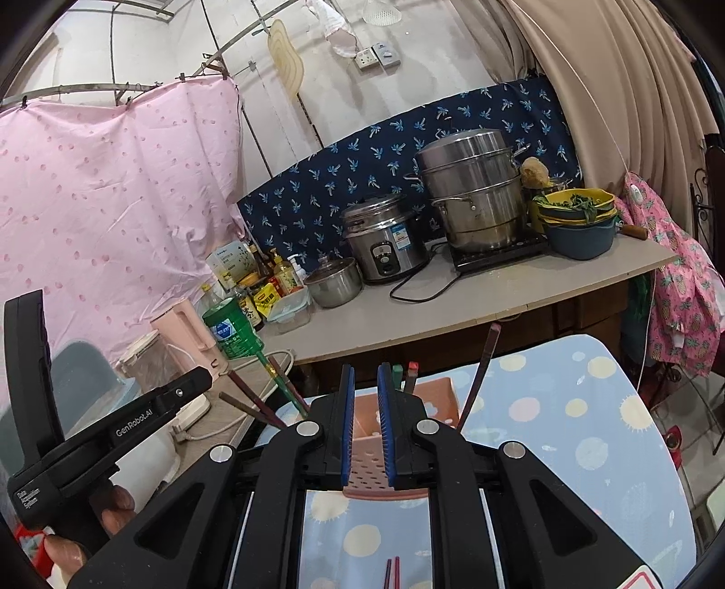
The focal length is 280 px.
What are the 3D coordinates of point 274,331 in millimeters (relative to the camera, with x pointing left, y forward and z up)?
(309, 929, -92)

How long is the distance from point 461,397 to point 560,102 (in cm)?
102.5

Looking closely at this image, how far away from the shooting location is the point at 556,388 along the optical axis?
0.336 metres

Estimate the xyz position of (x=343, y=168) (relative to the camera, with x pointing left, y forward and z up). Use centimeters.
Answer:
(8.0, 100.2, 52.8)

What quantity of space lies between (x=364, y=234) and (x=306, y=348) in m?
0.377

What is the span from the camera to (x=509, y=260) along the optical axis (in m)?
0.691

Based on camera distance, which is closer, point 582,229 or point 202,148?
point 582,229

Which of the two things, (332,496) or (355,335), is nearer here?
(332,496)

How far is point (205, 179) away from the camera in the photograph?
918 mm

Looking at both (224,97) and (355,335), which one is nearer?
(355,335)

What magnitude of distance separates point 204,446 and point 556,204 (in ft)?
3.113

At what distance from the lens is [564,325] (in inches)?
24.88

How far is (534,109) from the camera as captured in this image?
26.87 inches

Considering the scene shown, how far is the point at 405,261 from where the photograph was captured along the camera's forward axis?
2.813 feet

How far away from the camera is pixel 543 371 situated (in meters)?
0.378

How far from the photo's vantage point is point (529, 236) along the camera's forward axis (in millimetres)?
682

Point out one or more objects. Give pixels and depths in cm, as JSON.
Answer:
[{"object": "blue dotted tablecloth", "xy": [567, 408], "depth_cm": 29.7}, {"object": "pink slotted utensil basket", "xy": [368, 467], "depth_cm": 27.4}]

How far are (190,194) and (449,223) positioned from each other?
3.109 ft
